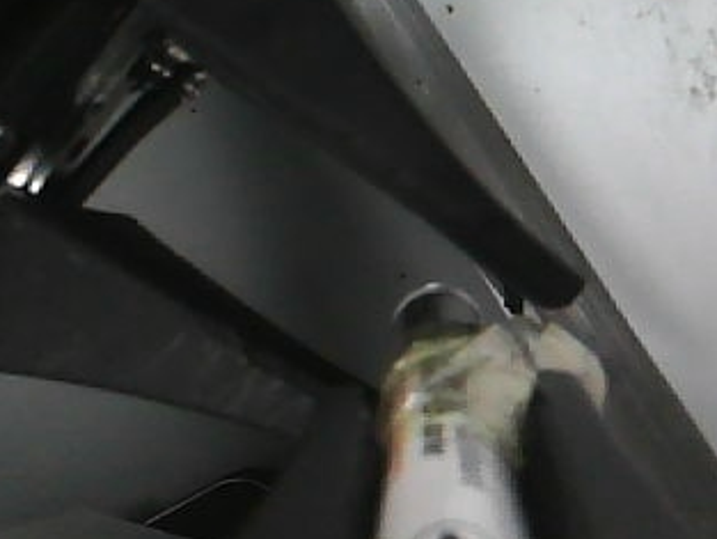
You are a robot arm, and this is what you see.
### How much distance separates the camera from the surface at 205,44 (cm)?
13.9

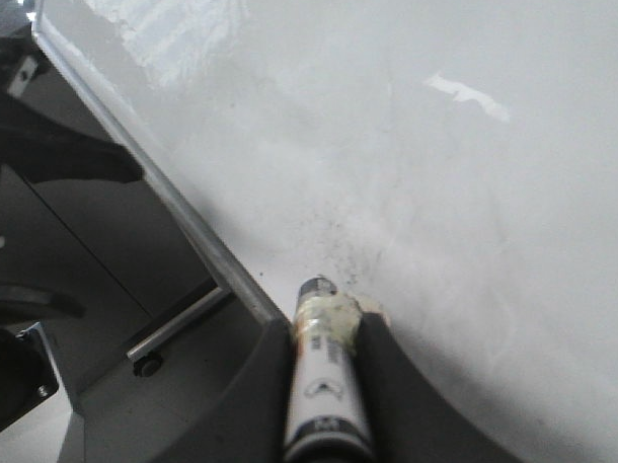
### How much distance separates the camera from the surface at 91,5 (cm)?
54.7

